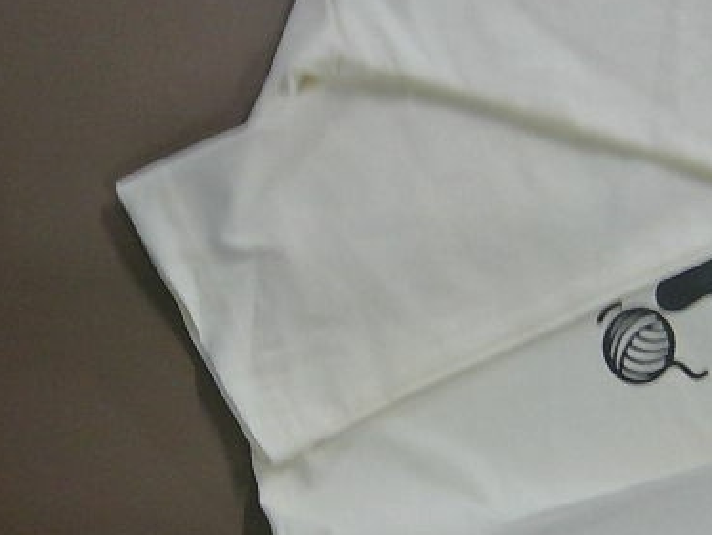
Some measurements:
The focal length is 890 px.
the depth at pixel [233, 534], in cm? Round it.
33
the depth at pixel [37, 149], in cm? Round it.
32
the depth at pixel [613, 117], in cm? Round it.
35
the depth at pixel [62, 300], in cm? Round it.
32
